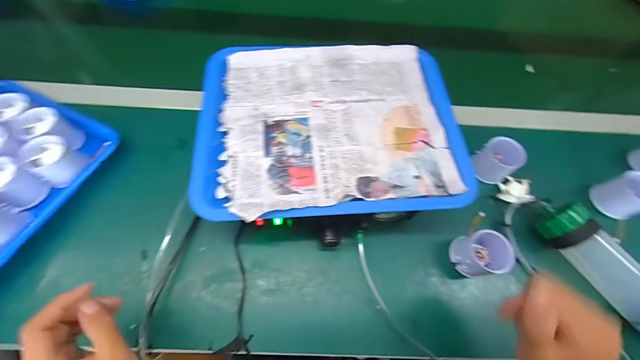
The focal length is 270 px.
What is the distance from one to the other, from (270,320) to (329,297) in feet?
0.258

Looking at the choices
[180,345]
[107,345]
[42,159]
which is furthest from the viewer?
[42,159]

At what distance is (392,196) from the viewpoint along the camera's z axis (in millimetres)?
322

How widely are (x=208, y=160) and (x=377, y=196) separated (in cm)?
20.5

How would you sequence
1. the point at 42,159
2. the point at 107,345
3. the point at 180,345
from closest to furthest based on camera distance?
the point at 107,345 → the point at 180,345 → the point at 42,159

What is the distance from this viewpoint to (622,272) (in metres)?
0.341

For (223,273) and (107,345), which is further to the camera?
(223,273)

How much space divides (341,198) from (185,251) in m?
0.224

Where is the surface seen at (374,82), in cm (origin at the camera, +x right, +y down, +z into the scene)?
(7.9, -14.1, 39.4)

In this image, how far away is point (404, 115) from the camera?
37.3 centimetres

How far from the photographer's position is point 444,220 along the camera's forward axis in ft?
1.311

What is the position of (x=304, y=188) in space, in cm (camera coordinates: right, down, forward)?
(-1.8, 1.0, 31.9)

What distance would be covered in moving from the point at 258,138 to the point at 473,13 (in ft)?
2.945

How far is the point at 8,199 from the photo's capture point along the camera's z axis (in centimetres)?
34.9

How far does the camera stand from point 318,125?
1.181ft

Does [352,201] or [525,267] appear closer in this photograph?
[352,201]

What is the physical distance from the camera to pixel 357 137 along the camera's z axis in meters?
0.354

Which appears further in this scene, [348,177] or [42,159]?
[42,159]

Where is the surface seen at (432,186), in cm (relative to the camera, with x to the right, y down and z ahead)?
(13.4, 0.8, 32.6)

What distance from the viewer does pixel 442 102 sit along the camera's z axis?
38.1cm

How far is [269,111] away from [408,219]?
0.246 meters

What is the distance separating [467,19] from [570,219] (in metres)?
0.786

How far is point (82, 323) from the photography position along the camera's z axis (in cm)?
23.6
